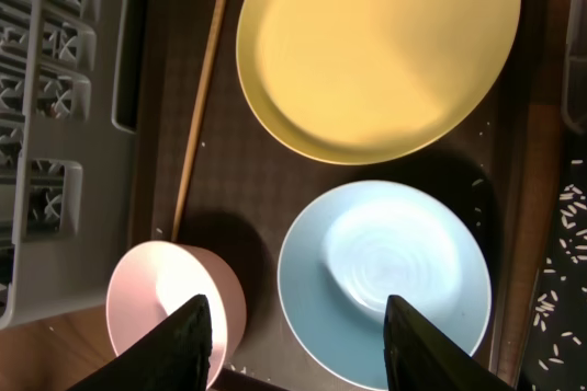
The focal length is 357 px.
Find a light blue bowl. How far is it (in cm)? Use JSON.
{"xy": [385, 278], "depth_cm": 24.1}
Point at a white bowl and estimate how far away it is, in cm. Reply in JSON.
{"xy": [170, 295], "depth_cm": 31.5}
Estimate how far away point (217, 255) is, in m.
0.290
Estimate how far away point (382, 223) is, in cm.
24.0
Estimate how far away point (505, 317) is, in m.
0.215
